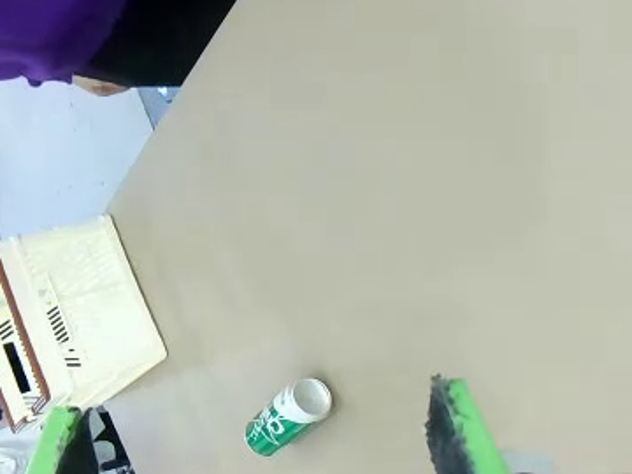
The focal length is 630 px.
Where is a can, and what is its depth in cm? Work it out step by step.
Position in the image: (302, 402)
Edge pixels: (274, 397), (299, 433)
Size in the image = √((299 − 274)² + (433 − 397)²) = 44 px
Physical size ≈ 4.7 cm
Distance from the camera = focal length × physical size ÷ size in the image = 630 × 4.7 ÷ 44 = 67.3 cm
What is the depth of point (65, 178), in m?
3.255
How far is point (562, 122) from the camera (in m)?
0.402
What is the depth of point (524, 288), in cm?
45.7
